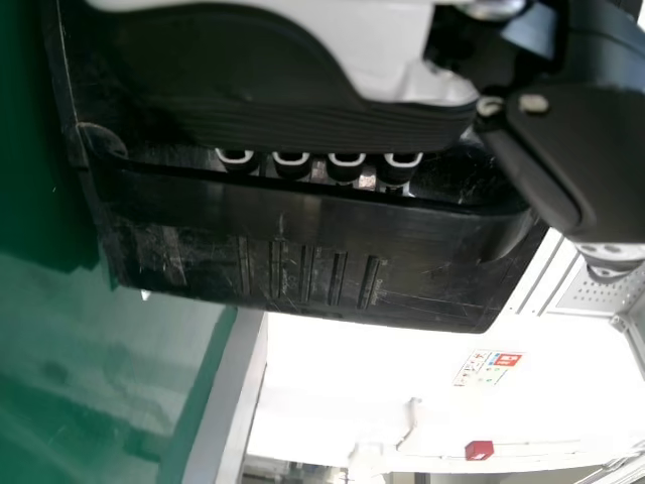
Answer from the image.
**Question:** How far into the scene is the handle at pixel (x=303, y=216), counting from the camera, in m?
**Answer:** 0.121 m

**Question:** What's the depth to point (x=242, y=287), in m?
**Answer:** 0.194 m

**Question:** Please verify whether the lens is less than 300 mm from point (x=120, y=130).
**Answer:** yes

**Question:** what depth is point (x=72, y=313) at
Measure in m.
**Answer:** 0.190 m

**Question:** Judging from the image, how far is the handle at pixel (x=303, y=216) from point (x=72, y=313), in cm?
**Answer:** 16.4 cm

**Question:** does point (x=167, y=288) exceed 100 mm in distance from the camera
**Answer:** yes

